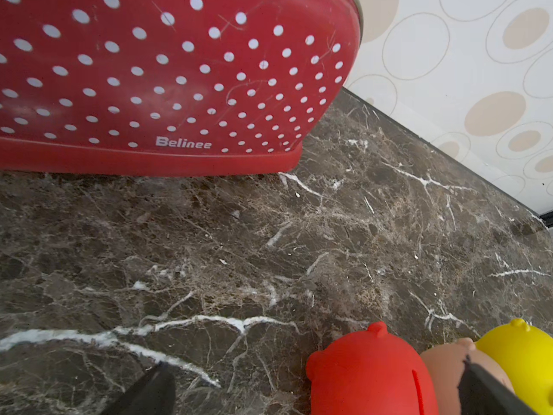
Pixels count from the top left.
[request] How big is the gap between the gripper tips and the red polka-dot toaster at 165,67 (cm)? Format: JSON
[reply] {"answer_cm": 17.8}
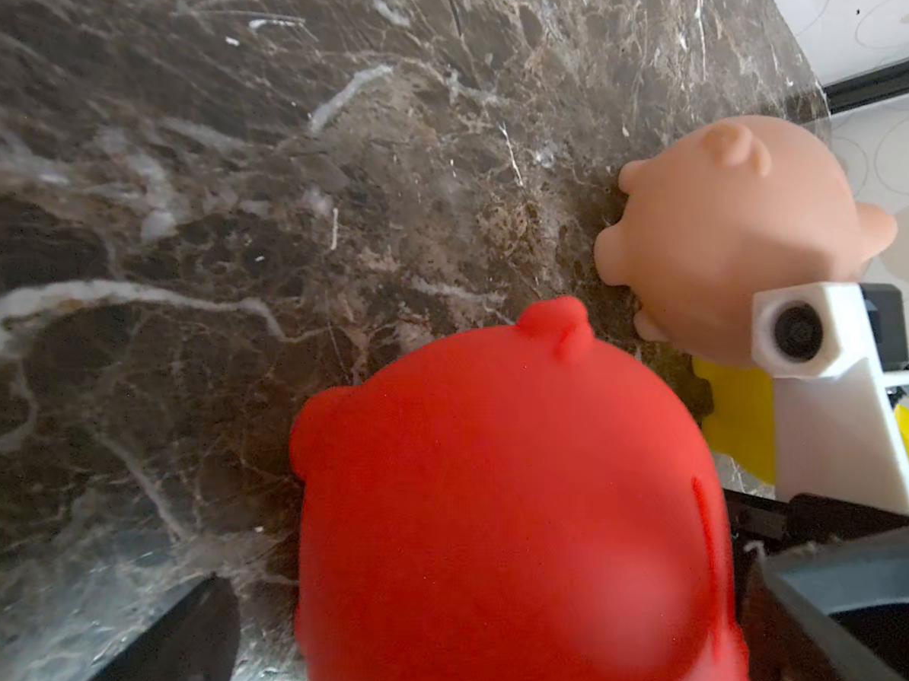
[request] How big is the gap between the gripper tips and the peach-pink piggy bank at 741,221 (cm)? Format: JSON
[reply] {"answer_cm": 18.4}
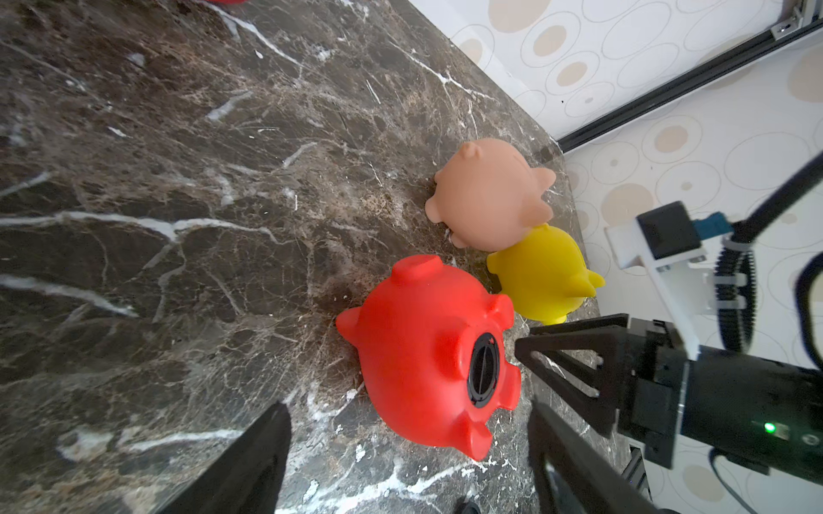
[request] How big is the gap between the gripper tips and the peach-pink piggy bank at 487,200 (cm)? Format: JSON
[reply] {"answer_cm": 22.6}
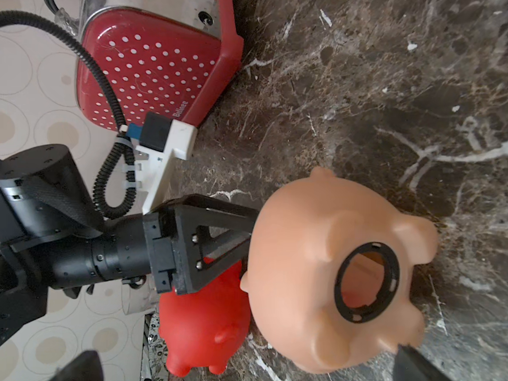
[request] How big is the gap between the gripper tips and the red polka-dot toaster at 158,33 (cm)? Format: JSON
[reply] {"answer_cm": 35.4}
